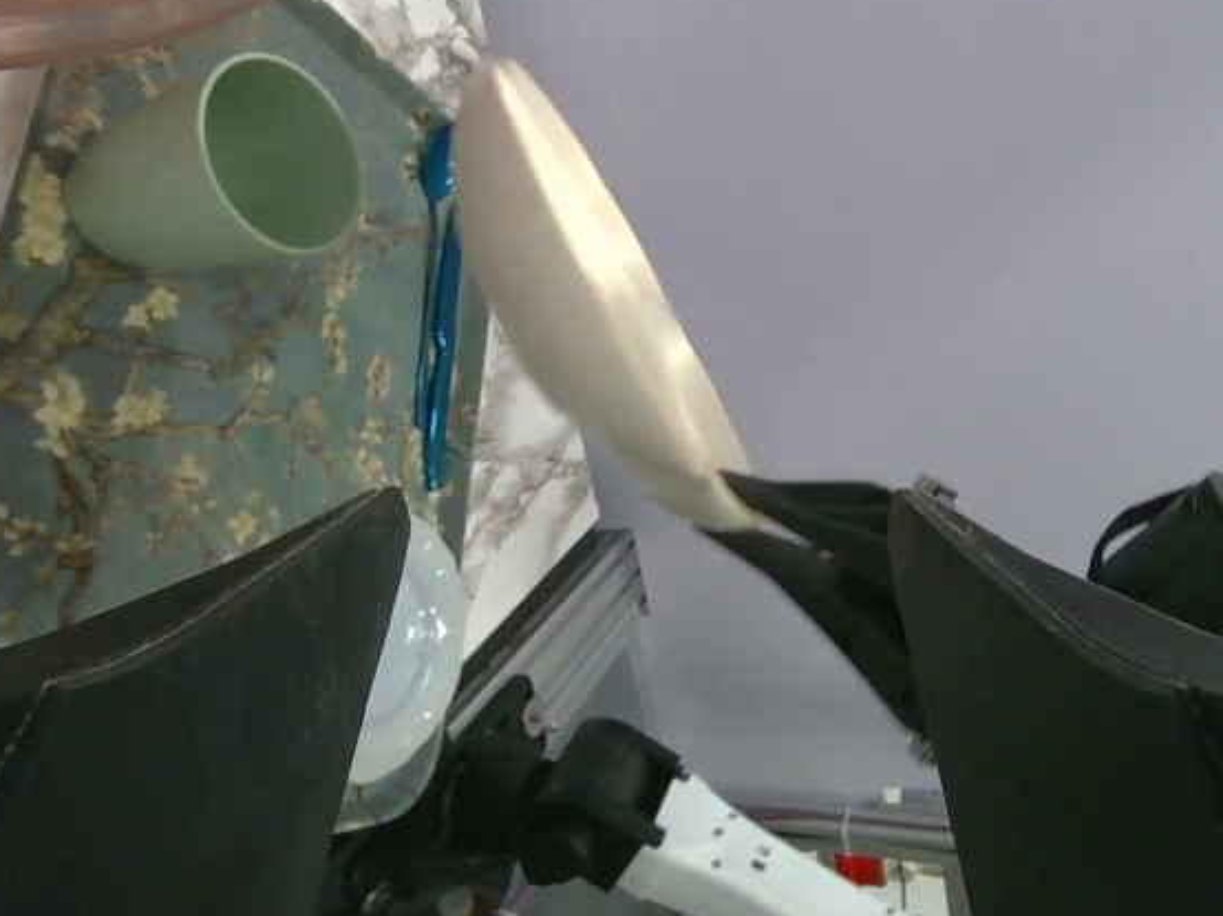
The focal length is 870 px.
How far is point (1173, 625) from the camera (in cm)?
8.7
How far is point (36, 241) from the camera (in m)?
0.349
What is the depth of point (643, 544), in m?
0.834
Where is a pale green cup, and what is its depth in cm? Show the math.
Pixel: (237, 168)
Edges: (98, 247), (343, 120)
Size in the image = sqrt((343 - 98)^2 + (247 - 120)^2) = 276 px
Actual size ≈ 11.5 cm
Distance from the camera = focal length * actual size / size in the image = 870 * 11.5 / 276 = 36.2 cm
